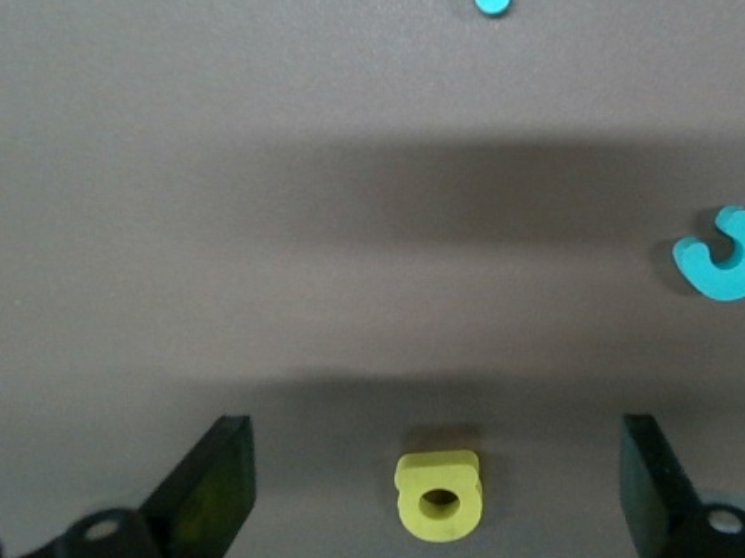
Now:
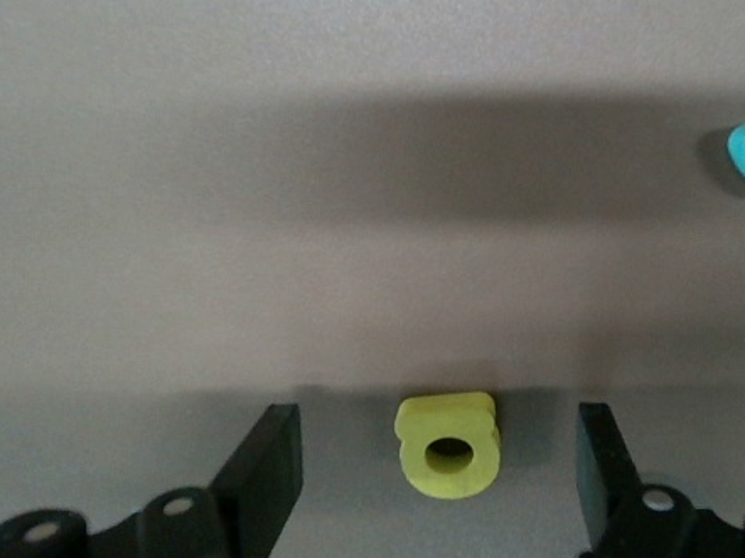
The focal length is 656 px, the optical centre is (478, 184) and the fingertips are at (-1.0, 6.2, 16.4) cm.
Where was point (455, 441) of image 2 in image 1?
[445, 492]
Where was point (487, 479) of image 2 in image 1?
[471, 525]
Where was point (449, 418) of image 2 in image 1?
[440, 473]
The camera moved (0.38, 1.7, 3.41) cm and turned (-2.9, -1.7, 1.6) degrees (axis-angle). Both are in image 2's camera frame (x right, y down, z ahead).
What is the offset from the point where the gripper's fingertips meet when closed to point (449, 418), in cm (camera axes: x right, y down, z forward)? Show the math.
Match in image 1: (440, 473)
Lens distortion: small
Corrected for the turn = (440, 473) rotated by (2.9, 1.7, -1.6) degrees = (468, 435)
Shift in x = 468 - 449 = 19 px
Pixels from centre = 468 - 478 = -10 px
Depth = (focal length * move right - pixels from centre * move ahead) / shift = (656 * 0.38 - (-10) * 3.41) / 19 = (249.28 - (-34.1)) / 19 = 283.38 / 19 = 14.9 cm
Right of the camera = (x - centre x) * depth / focal length = (449 - 478) * 14.9 / 656 = -0.7 cm
Down from the camera = (y - centre y) * depth / focal length = (418 - 184) * 14.9 / 656 = 5.3 cm
From the fingertips = (right, down, depth) - fingertips = (-0.7, 5.3, 14.9) - (-1.0, 6.2, 16.4) = (0.3, -0.9, -1.5) cm
Would the fingertips close on that exact spot? yes
